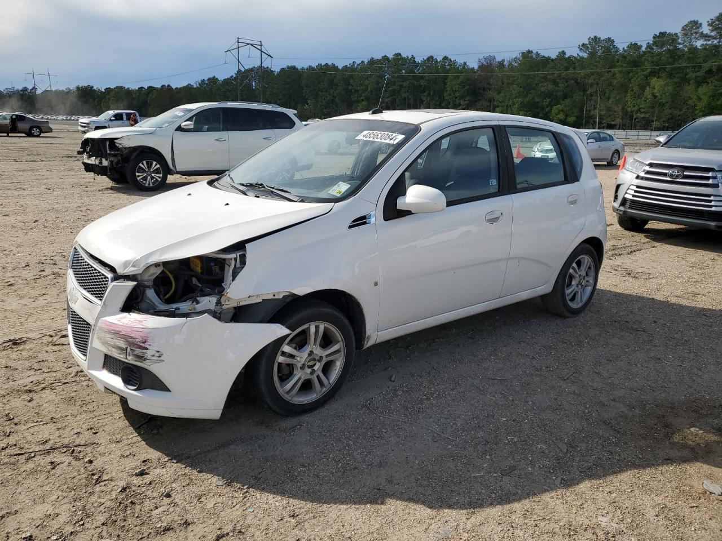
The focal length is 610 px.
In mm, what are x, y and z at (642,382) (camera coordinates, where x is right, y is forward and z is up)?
(2132, 4645, -847)

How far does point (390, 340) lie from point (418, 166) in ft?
4.78

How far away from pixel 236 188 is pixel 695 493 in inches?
139

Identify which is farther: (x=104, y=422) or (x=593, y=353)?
(x=593, y=353)

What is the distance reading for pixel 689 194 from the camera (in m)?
9.22

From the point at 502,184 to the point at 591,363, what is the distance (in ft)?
5.30

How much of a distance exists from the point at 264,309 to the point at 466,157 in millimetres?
2131

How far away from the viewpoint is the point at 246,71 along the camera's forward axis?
252 feet

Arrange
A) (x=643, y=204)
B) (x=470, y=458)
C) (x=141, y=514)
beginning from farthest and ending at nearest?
1. (x=643, y=204)
2. (x=470, y=458)
3. (x=141, y=514)

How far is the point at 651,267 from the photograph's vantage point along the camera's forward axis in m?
8.09

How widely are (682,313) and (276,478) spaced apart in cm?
480

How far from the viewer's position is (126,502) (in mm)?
3072

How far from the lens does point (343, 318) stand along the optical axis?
3.91 meters

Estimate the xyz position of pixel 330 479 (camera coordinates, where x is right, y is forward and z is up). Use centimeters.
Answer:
(-16, 332, -113)

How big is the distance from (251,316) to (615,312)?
418 centimetres

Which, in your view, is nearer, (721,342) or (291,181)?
(291,181)

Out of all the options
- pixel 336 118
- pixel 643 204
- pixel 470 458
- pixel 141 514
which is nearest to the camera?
pixel 141 514

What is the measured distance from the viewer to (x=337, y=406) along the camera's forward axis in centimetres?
408

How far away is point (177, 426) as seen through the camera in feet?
12.4

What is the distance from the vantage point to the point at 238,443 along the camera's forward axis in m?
3.62

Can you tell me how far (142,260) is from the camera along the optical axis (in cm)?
339

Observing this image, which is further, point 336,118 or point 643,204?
point 643,204

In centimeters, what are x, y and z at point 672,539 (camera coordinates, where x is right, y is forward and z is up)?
(148, 293, -128)
